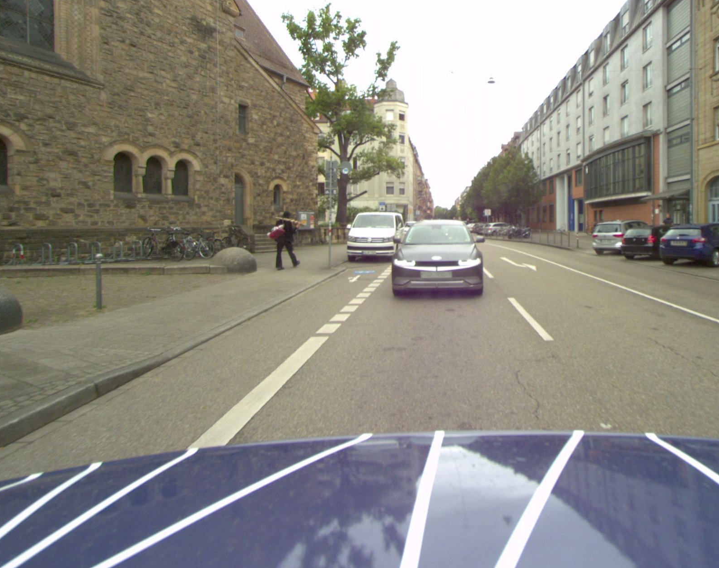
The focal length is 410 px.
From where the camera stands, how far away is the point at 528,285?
1024 cm

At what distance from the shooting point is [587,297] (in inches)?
334

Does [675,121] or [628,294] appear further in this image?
[675,121]

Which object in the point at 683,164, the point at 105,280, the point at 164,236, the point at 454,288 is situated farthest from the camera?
the point at 683,164

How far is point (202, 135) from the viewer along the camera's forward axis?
17.6 metres

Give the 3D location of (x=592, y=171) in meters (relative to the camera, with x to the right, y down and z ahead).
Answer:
(20.98, -9.88, 32.77)

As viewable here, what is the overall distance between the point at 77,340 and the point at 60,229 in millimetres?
9734

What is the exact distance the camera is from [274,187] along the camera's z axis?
2223 centimetres

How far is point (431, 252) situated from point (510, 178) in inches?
1786

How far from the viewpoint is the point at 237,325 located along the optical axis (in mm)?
7499

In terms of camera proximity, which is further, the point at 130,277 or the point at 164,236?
the point at 164,236

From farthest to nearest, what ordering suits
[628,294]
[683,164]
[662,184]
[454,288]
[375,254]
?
1. [662,184]
2. [683,164]
3. [375,254]
4. [628,294]
5. [454,288]

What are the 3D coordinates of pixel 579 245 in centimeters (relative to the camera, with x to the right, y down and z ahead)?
(1450, -240, 2466)

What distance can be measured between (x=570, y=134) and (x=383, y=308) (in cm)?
4344

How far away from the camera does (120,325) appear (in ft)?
24.7

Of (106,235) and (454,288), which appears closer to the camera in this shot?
(454,288)

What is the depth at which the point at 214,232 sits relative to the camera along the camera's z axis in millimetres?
18493

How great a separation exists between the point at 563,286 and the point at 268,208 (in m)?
16.0

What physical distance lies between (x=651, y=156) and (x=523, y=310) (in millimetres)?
24869

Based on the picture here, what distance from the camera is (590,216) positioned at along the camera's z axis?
3575 centimetres

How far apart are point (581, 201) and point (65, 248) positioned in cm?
4352

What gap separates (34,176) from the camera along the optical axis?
13.8 m

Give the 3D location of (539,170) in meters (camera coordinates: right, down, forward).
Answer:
(26.66, -16.51, 55.12)
